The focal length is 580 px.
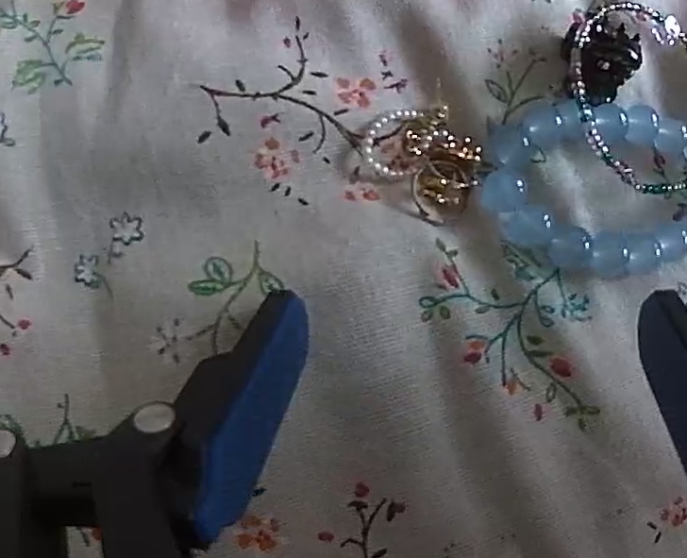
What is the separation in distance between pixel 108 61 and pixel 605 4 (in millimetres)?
150

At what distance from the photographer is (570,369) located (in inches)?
5.24

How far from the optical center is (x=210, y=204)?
5.37 inches

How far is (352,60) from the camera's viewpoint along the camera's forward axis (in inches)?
5.76

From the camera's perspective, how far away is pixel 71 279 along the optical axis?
0.429 feet

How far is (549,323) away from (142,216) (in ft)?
0.33

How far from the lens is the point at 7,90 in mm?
133

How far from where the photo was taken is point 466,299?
0.14 metres

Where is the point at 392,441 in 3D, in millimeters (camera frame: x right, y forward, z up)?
(10, 129, -37)

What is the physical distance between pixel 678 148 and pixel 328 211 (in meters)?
0.10

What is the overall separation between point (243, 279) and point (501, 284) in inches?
2.43

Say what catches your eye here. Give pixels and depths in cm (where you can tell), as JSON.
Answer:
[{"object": "thin multicoloured bead bracelet", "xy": [672, 97]}, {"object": "black ornament", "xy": [603, 56], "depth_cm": 13.9}, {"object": "light blue bead bracelet", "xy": [608, 192]}]

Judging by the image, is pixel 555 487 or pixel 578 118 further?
pixel 578 118

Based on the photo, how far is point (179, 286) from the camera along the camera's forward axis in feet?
0.44

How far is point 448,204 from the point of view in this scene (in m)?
0.14

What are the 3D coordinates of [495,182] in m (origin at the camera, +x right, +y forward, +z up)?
(0.039, 0.143, 0.024)
